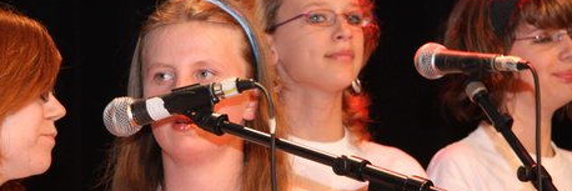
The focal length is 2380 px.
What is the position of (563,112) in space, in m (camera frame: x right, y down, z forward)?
(0.97, 0.06, 8.28)

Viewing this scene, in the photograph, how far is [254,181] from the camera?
5.82 metres

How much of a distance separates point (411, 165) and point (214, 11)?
1.25 metres

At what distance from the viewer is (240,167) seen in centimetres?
587

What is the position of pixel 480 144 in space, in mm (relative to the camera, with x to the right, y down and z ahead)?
(595, 149, 7293)

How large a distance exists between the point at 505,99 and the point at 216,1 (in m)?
1.76

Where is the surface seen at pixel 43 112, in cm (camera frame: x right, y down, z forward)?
(-53, 4, 524)

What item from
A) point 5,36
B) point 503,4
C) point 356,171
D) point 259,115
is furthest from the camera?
point 503,4

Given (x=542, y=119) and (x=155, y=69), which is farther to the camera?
(x=542, y=119)

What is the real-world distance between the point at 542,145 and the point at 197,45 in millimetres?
1949

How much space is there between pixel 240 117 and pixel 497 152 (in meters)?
1.53

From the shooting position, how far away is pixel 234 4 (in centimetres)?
604

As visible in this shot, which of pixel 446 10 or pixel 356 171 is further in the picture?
pixel 446 10

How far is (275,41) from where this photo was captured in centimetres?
697

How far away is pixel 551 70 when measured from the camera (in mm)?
7309

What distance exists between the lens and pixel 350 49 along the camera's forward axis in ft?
22.5

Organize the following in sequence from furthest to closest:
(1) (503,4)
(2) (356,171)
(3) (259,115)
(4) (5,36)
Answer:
(1) (503,4) > (3) (259,115) > (4) (5,36) > (2) (356,171)

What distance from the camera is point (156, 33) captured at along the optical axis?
5905mm

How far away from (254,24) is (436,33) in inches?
98.3

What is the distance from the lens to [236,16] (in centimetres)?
592

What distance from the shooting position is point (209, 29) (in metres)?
5.85

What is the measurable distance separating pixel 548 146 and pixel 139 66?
191 cm

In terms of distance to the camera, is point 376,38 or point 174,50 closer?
point 174,50
